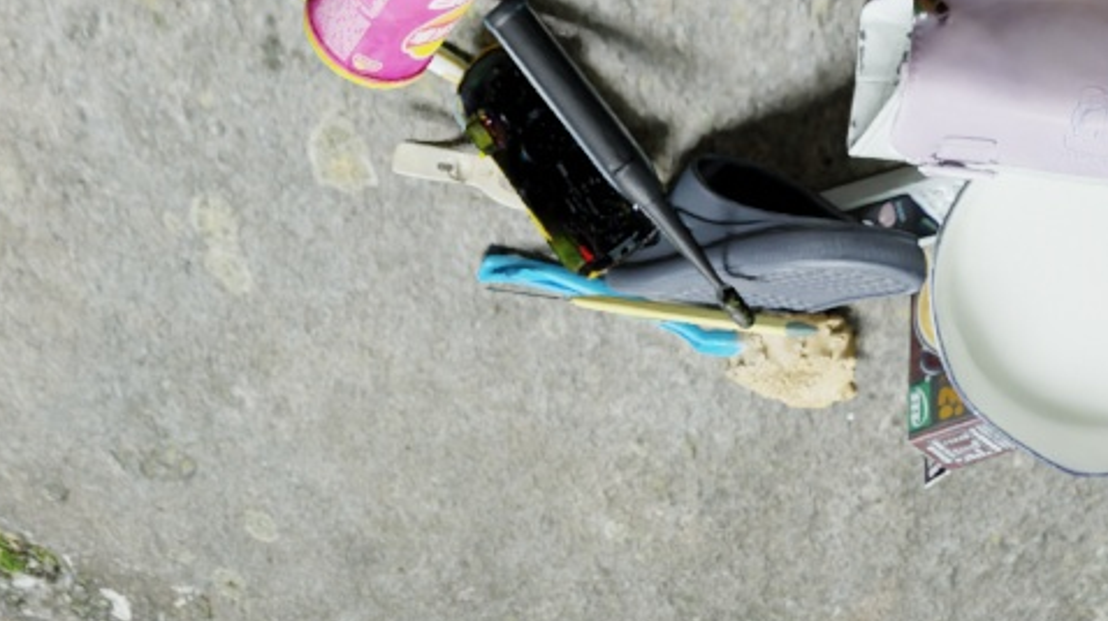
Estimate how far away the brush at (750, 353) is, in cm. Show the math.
Edges: (479, 281), (857, 356)
Real size parallel to the image plane ≈ 23.9 cm
Size in the image = sqrt((857 - 479)^2 + (356 - 281)^2) = 385 px
Focal length ≈ 2130 px
Depth = focal length * real size / size in the image = 2130 * 23.9 / 385 = 132.2 cm
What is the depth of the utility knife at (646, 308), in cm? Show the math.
Edges: (490, 287), (843, 321)
Real size parallel to the image plane ≈ 20.9 cm
Size in the image = sqrt((843 - 490)^2 + (321 - 287)^2) = 355 px
Depth = focal length * real size / size in the image = 2130 * 20.9 / 355 = 125.4 cm
